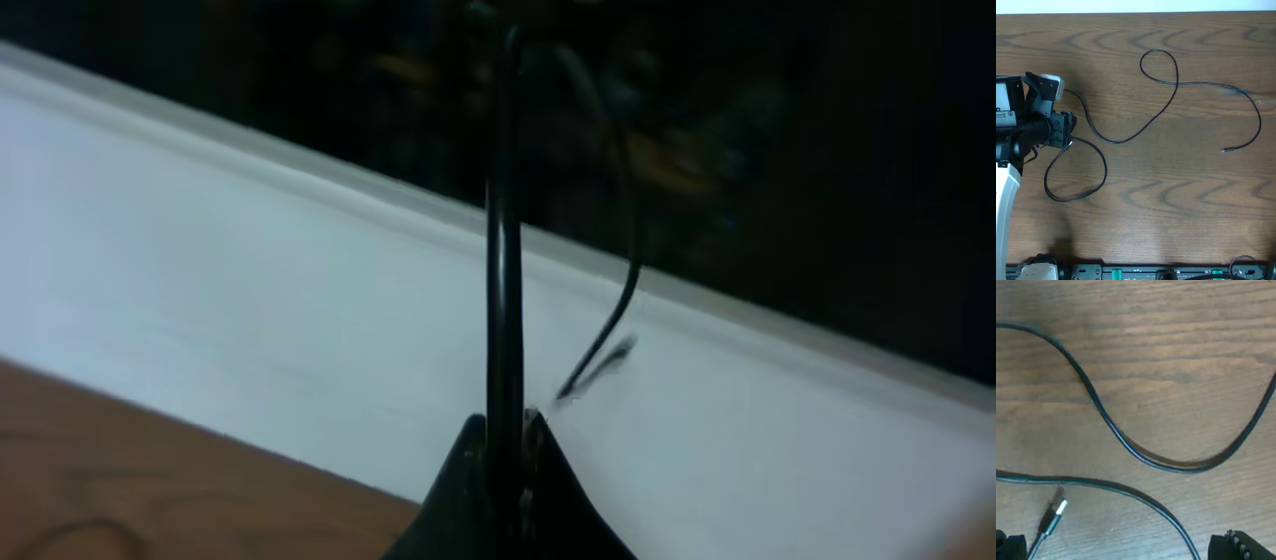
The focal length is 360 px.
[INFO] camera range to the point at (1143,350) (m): 0.322
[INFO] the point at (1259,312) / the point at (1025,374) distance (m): 0.228
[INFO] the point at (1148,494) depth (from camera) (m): 0.298
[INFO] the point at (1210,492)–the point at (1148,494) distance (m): 0.054
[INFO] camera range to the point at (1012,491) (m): 0.282
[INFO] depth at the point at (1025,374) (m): 0.302
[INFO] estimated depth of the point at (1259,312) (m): 0.348
